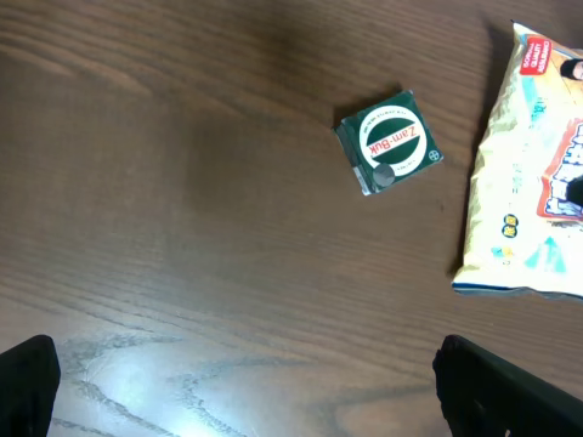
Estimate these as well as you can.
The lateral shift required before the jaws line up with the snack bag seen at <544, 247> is 24.1 centimetres right.
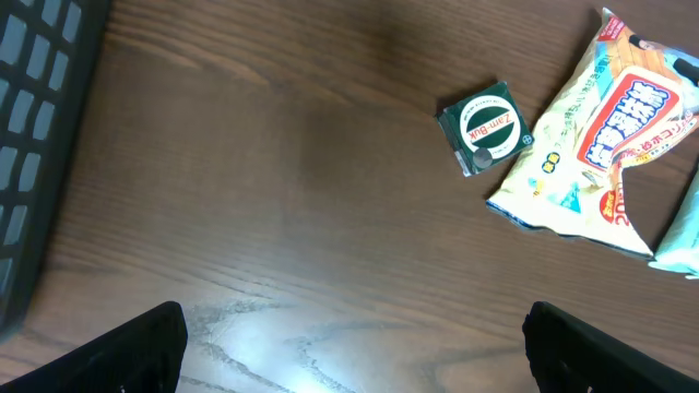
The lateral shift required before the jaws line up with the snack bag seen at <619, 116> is 21.7 centimetres right.
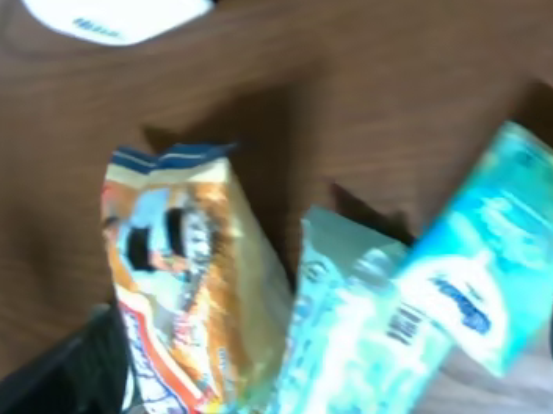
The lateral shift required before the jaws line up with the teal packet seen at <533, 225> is 7.1 centimetres right.
